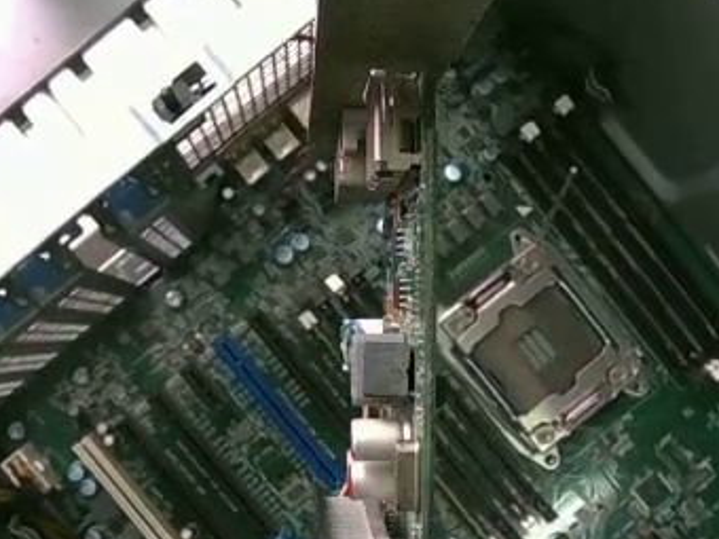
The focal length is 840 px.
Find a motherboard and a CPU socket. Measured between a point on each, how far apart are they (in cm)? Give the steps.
Motherboard: at (607, 453), depth ≈ 40.7 cm
CPU socket: at (538, 343), depth ≈ 40.3 cm
Difference in the image plane ≈ 6.4 cm
Depth difference = 40.7 − 40.3 = 0.4 cm
Total distance = √(difference in the image plane² + depth difference²) = √(6.4² + 0.4²) = 6.4 cm
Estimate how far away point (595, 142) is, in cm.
39.9
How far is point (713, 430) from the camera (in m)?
0.41
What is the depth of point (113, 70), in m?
0.42
